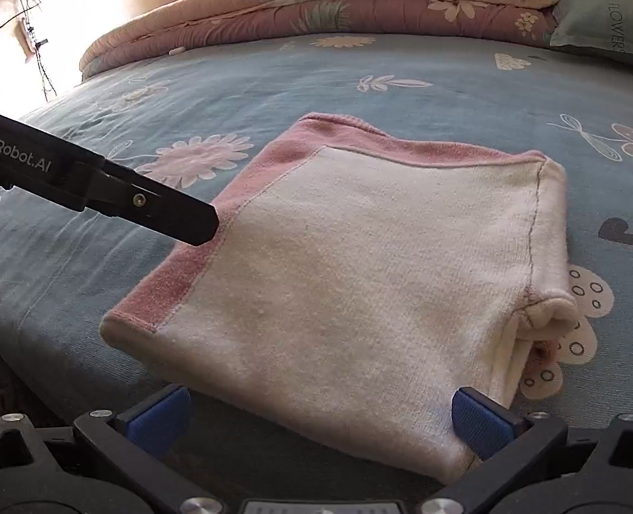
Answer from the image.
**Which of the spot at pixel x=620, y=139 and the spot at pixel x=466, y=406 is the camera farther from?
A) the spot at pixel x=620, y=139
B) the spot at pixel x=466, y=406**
A

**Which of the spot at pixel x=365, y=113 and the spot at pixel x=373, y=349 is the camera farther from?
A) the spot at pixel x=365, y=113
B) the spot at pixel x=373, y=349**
A

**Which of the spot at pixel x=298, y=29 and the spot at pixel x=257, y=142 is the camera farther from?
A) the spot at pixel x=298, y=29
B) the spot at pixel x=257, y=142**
A

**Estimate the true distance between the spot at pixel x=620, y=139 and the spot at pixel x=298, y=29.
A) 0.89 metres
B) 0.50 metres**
A

